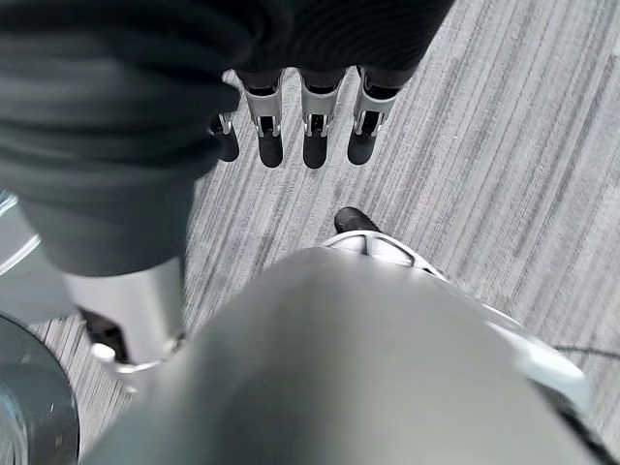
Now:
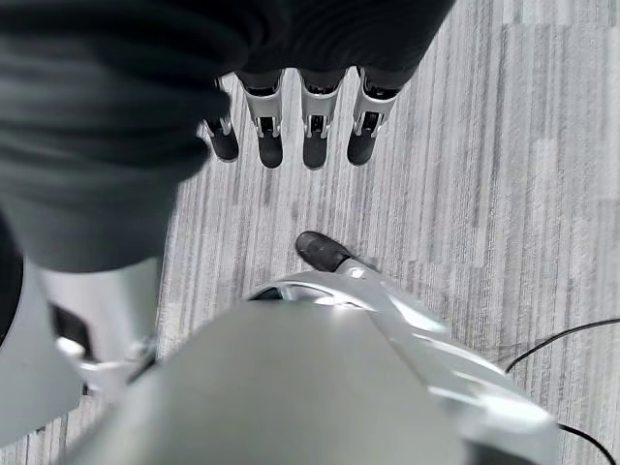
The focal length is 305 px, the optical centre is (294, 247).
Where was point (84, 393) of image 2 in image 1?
hidden
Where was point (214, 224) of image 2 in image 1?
[258, 180]
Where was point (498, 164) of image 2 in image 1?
[562, 199]
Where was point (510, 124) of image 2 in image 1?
[589, 161]
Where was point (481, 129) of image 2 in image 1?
[558, 158]
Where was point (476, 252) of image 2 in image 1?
[507, 281]
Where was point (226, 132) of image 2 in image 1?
on the gripper
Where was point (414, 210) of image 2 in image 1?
[458, 222]
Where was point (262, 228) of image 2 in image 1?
[302, 197]
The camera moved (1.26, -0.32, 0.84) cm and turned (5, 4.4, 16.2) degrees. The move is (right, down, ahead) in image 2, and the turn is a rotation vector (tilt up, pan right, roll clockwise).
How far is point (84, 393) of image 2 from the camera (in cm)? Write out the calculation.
Match in image 1: hidden, so can't triangulate
Depth ≈ 63.0 cm
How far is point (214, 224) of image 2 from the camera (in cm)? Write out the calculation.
Match in image 1: (258, 180)
Lens distortion: small
With the camera's turn undone = (258, 180) rotated by (-5, -4.4, -16.2) degrees = (221, 222)
Disparity in x = 221 - 214 = 7 px, too small to triangulate
Depth ≈ 63.6 cm
